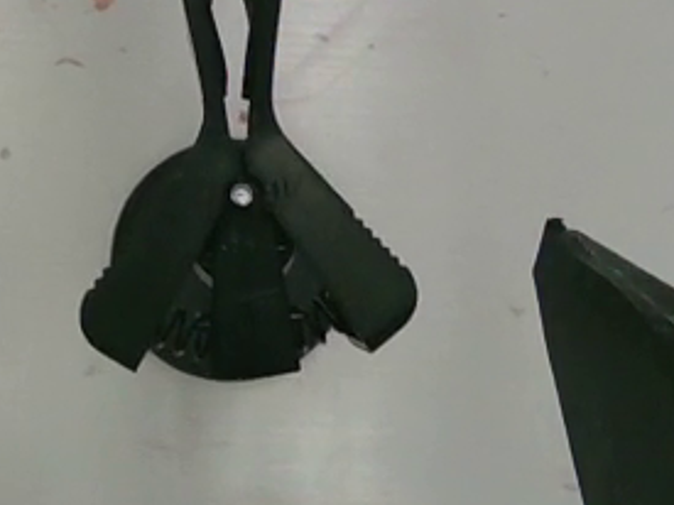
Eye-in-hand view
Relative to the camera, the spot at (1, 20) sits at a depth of 44.0 cm.
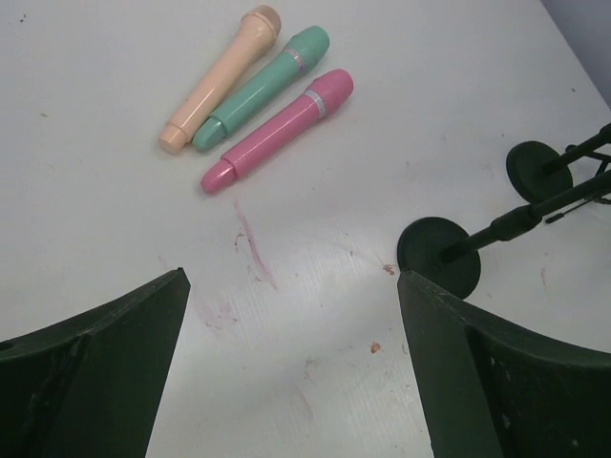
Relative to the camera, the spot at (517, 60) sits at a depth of 65.0 cm.
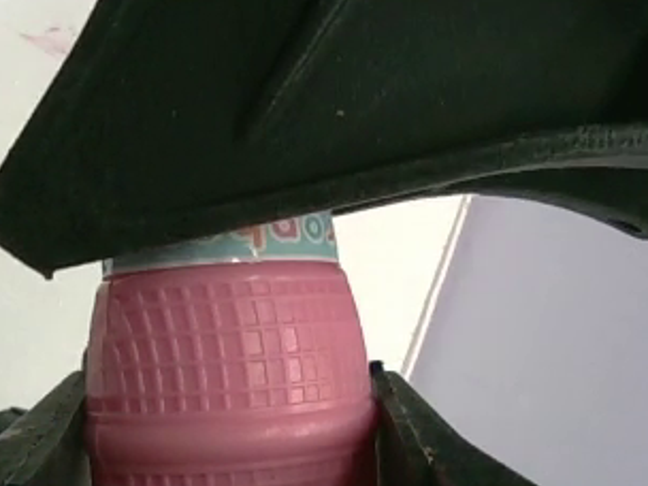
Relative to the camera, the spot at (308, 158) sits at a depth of 10.7 cm.
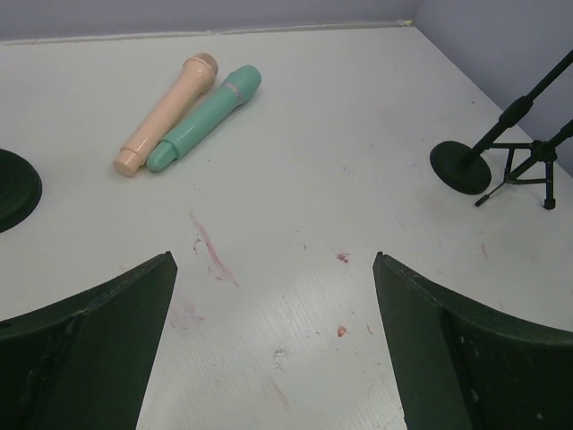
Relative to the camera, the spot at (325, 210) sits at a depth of 47.4 cm.
